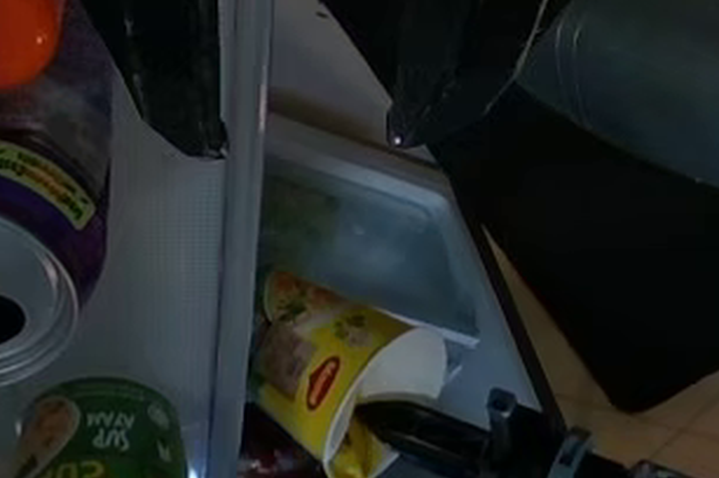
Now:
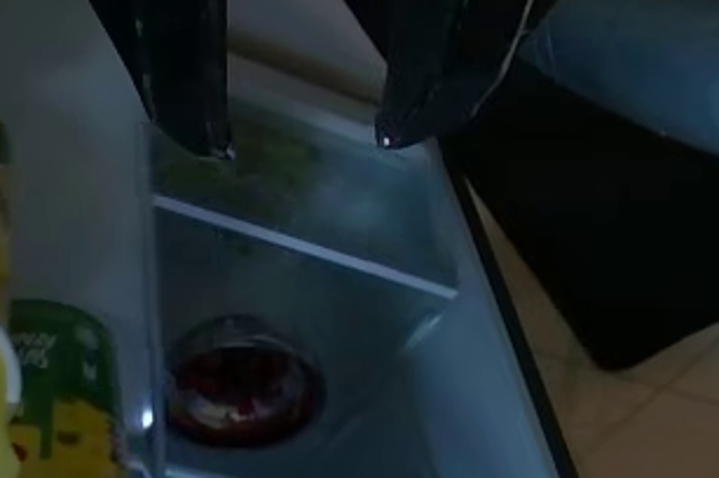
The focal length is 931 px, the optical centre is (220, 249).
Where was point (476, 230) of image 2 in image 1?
[495, 277]
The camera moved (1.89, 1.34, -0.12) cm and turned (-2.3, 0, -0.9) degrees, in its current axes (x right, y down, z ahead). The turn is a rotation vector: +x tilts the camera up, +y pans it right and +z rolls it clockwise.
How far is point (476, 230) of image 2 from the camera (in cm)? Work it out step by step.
Same point in image 1: (495, 277)
Lens distortion: small
Corrected for the turn = (495, 277) rotated by (2.3, 0, 0.9) degrees = (495, 244)
Parallax in x = 495 - 476 = 19 px
Pixels from centre = 495 - 220 = 275 px
Depth = (focal length × move right - pixels from centre × move ahead) / parallax = (931 × 1.89 - 275 × (-0.12)) / 19 = (1759.59 - (-33)) / 19 = 1792.59 / 19 = 94.3 cm
